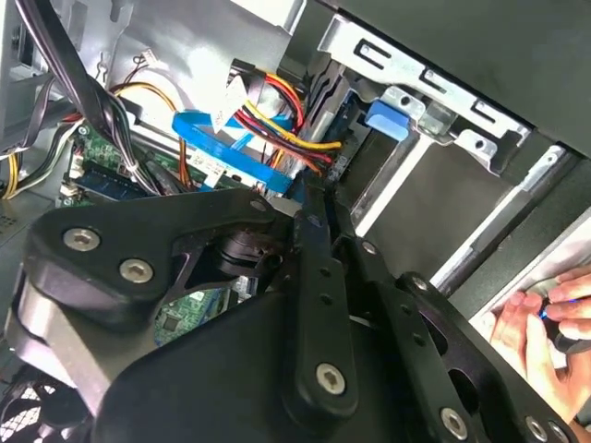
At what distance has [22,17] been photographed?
0.145 m

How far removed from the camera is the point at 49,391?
32.9cm

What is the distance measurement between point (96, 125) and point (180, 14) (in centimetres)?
11.4

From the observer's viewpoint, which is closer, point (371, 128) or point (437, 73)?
point (437, 73)

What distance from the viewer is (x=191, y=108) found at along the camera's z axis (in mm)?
294

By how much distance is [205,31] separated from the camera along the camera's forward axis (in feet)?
0.872

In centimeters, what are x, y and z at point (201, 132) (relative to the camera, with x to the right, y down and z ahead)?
(-4.2, -4.0, 16.9)

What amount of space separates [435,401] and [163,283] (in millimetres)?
55

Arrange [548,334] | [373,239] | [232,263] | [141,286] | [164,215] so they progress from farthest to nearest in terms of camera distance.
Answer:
[548,334] → [373,239] → [232,263] → [164,215] → [141,286]

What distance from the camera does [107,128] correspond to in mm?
216

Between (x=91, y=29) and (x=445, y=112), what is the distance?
20.3 centimetres

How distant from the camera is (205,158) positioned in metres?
0.254

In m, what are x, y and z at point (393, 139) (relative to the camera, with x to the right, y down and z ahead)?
(0.041, -0.033, 0.149)

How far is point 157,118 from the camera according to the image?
0.964ft

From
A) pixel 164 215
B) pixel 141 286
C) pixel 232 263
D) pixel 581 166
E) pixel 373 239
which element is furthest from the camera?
pixel 373 239

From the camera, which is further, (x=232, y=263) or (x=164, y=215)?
(x=232, y=263)

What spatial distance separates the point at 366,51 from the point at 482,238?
0.303 ft

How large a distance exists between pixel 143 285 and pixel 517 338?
409 mm

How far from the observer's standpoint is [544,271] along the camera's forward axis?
1.236ft

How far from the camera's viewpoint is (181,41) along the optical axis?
0.882 feet

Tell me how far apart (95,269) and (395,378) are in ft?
0.204

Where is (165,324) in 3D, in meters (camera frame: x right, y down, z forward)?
(-0.139, 0.114, 0.398)

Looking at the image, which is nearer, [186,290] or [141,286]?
[141,286]
